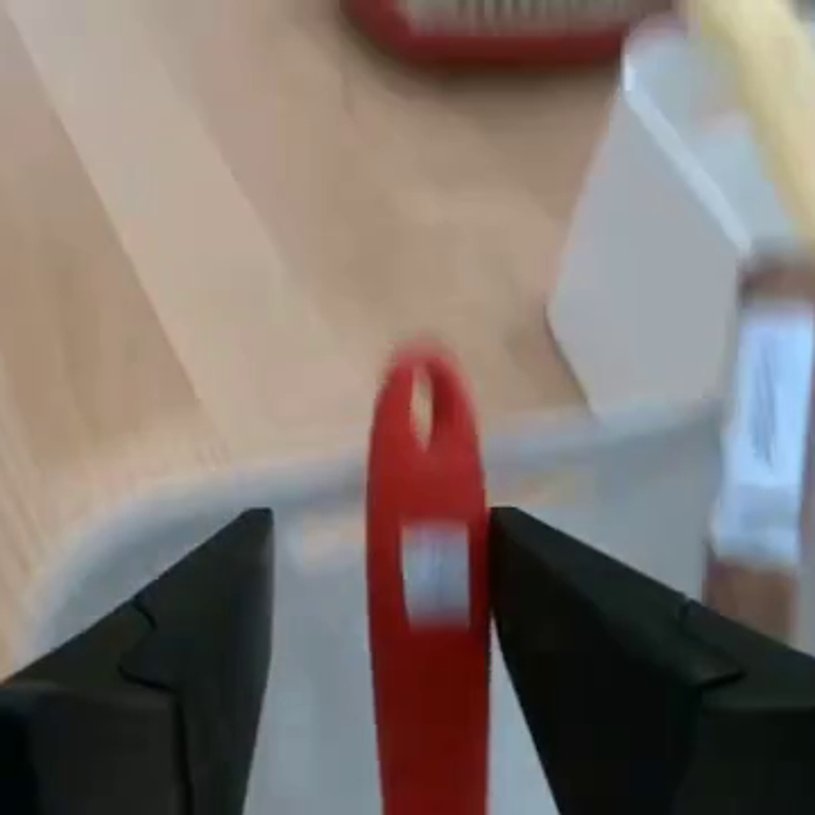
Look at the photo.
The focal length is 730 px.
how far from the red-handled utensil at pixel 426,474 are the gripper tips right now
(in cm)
2.0
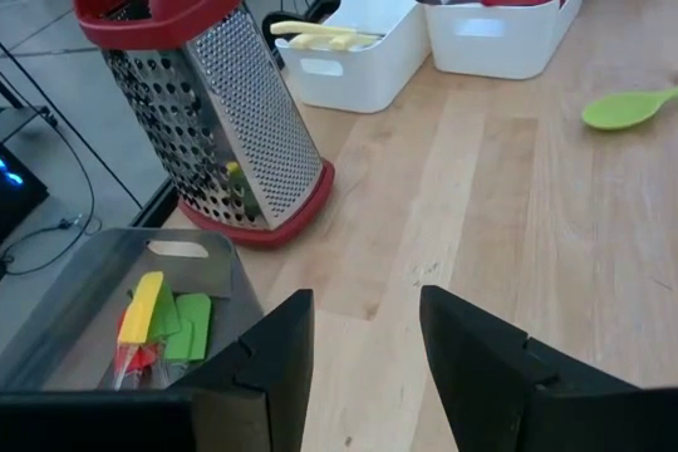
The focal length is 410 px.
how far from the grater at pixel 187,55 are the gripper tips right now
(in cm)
21.3
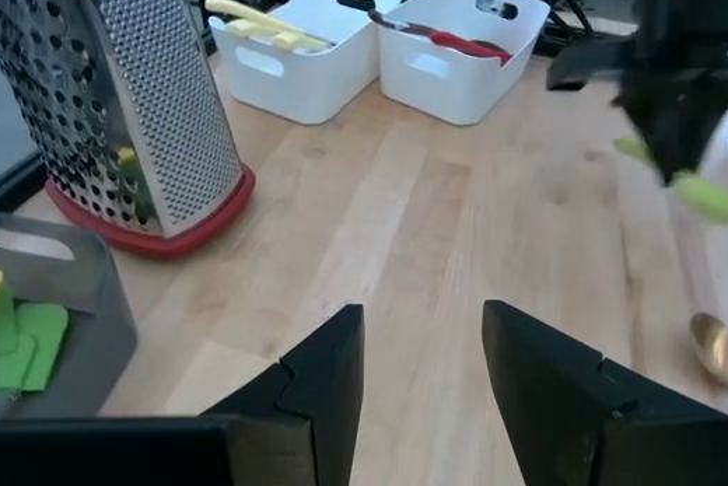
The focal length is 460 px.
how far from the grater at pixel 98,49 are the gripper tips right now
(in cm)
23.3
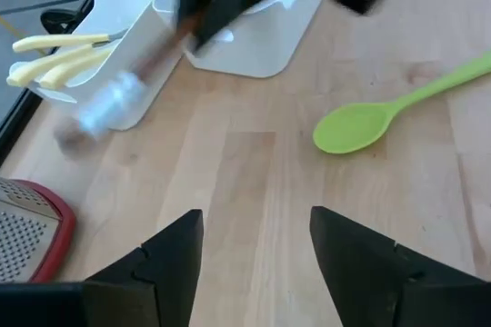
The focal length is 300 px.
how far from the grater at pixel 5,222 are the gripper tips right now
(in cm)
21.4
